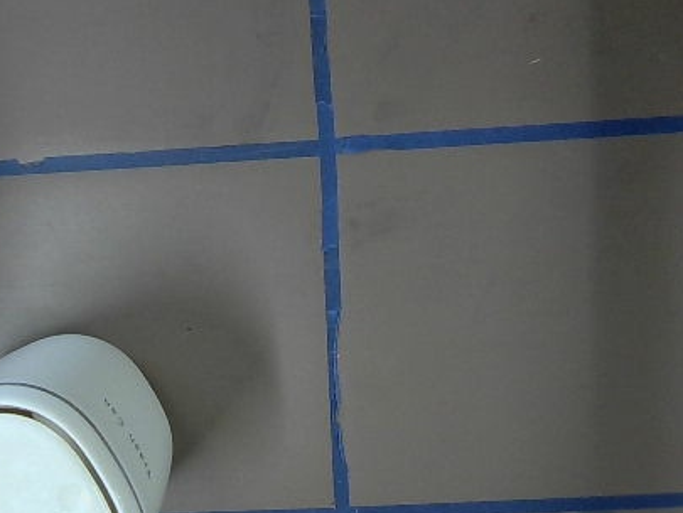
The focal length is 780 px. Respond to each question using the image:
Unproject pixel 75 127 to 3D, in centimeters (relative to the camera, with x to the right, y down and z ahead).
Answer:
(-16.2, -7.9, 46.3)

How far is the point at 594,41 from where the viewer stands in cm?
46.6

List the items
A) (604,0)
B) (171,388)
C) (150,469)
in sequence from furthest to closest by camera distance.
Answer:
(171,388)
(604,0)
(150,469)

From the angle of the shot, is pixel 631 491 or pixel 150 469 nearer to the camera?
pixel 150 469

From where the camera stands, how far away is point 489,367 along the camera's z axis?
499 mm

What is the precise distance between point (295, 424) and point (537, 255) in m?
0.184

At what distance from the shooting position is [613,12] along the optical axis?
0.464 m

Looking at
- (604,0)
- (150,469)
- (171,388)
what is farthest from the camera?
(171,388)

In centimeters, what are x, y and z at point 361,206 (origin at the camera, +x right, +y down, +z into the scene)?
(1.2, -3.0, 47.8)

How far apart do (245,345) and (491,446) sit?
0.558 ft

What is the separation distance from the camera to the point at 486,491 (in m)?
0.514

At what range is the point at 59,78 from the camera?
1.499 ft

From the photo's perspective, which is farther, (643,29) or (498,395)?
(498,395)

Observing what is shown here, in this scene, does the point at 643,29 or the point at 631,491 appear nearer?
the point at 643,29

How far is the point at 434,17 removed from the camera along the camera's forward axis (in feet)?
1.509

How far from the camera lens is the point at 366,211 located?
47.9cm

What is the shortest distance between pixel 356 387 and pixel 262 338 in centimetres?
6.8

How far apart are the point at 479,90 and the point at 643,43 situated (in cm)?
9.7

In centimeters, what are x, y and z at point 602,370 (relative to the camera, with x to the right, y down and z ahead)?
(16.3, 7.1, 50.3)

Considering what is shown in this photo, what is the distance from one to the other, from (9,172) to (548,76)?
1.085 feet

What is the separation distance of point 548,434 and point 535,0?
0.267m

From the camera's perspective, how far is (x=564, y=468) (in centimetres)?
51.3

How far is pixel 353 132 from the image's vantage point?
18.51 inches
